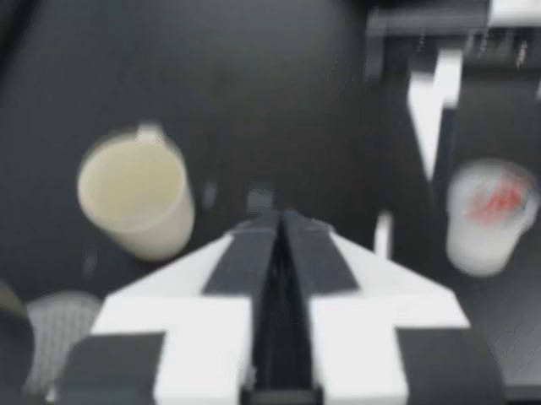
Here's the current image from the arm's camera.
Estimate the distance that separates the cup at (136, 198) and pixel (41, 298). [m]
0.100
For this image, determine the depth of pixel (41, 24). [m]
0.510
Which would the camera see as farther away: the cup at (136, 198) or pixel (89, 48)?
pixel (89, 48)
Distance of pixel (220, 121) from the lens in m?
0.459
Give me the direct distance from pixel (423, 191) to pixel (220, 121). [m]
0.178
